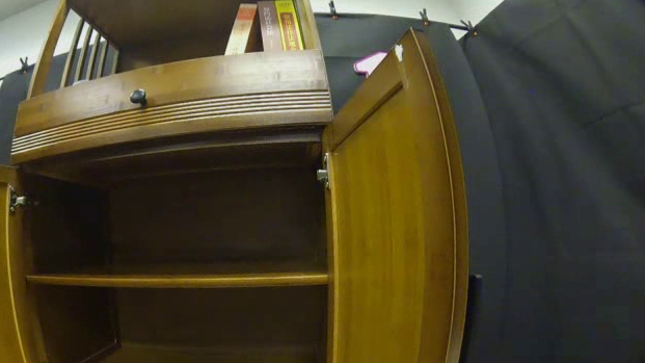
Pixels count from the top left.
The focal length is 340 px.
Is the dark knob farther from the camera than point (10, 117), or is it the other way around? point (10, 117)
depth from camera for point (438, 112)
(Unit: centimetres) approx. 19.2 centimetres
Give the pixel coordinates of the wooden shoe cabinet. (180, 106)
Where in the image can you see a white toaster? not found
